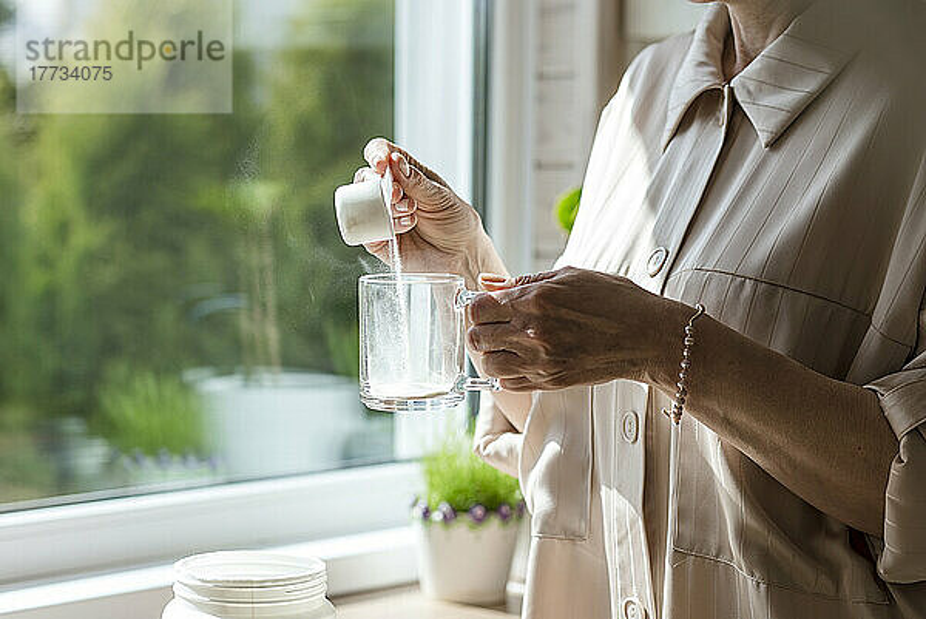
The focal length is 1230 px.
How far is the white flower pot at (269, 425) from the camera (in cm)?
192.5
